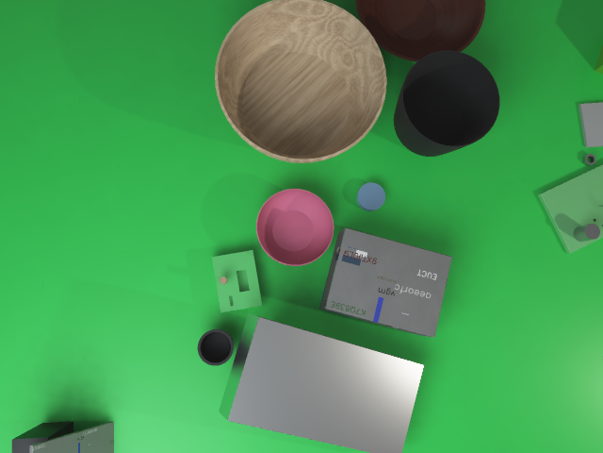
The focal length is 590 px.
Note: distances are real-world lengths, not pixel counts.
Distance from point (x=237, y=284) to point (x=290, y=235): 100 millimeters
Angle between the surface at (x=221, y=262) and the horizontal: 0 deg
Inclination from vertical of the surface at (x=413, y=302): 90 deg
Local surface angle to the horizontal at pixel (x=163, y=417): 0 deg
